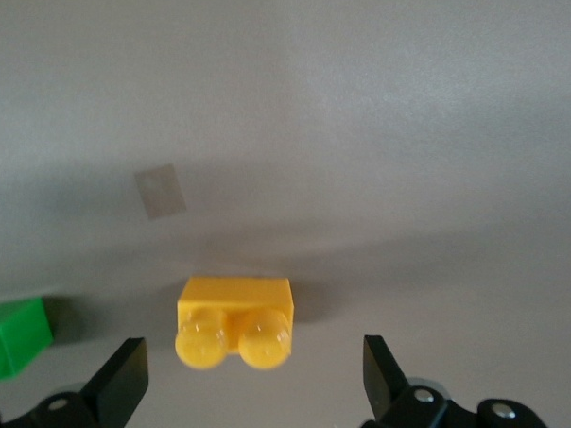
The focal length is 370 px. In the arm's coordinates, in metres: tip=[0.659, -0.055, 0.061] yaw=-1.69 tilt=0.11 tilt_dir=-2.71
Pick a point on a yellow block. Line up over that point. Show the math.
Yellow block: at (233, 319)
Where the gripper would land: (257, 305)
Offset right in the picture ~ -0.013 m
Offset up in the picture ~ -0.008 m
Picture right, in the arm's axes = (cos(yaw), sin(yaw)) = (cos(-1.69), sin(-1.69)) = (-0.119, -0.993)
Picture up, in the arm's axes = (-sin(yaw), cos(yaw)) = (0.993, -0.119)
Move = offset right * picture right + offset up * picture up = -0.013 * (-0.119, -0.993) + (-0.008) * (0.993, -0.119) = (-0.006, 0.014) m
Goal = tip + move = (0.659, -0.055) + (-0.006, 0.014) = (0.653, -0.041) m
Length of the move = sqrt((-0.006)**2 + 0.014**2) = 0.015 m
Lined up to begin with (within 0.02 m)? 0.015 < 0.02, so yes
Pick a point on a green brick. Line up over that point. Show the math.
Green brick: at (8, 338)
Where the gripper would land: (257, 305)
Offset right in the picture ~ -0.134 m
Offset up in the picture ~ -0.013 m
Picture right, in the arm's axes = (cos(yaw), sin(yaw)) = (cos(-1.69), sin(-1.69)) = (-0.119, -0.993)
Picture up, in the arm's axes = (-sin(yaw), cos(yaw)) = (0.993, -0.119)
Move = offset right * picture right + offset up * picture up = -0.134 * (-0.119, -0.993) + (-0.013) * (0.993, -0.119) = (0.003, 0.135) m
Goal = tip + move = (0.659, -0.055) + (0.003, 0.135) = (0.662, 0.080) m
Length of the move = sqrt(0.003**2 + 0.135**2) = 0.135 m
Lined up to begin with (within 0.02 m)? 0.135 >= 0.02, so no
